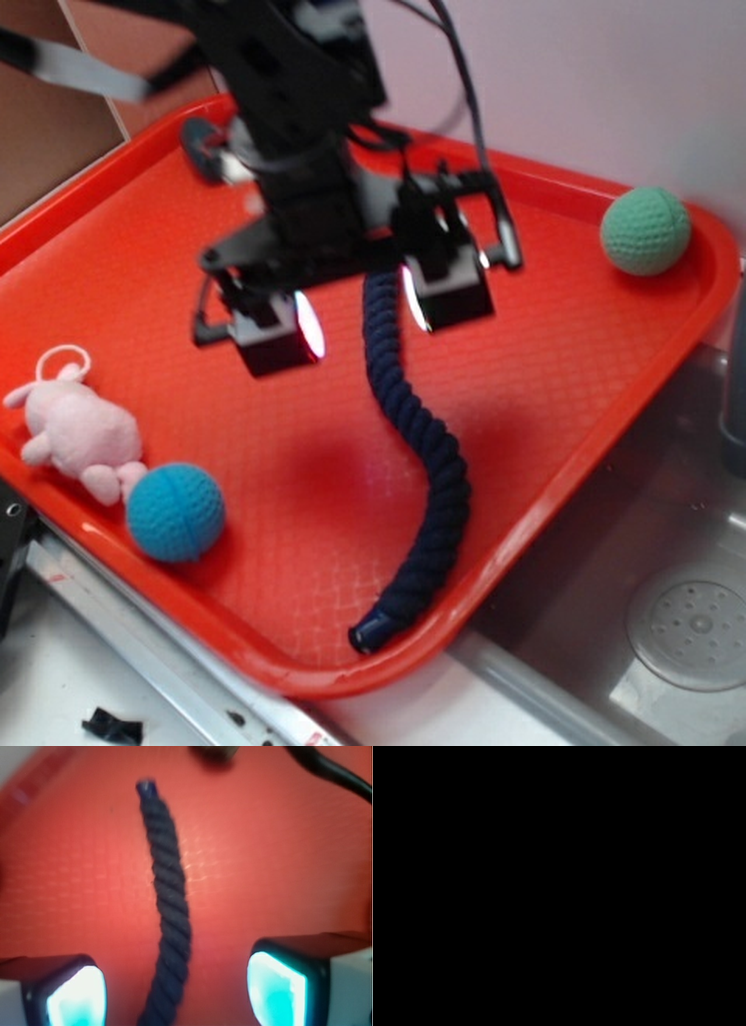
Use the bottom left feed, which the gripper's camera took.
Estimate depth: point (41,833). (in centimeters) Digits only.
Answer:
11.3
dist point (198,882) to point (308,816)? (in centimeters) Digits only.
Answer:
8.3
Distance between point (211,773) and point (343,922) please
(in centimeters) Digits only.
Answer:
12.0
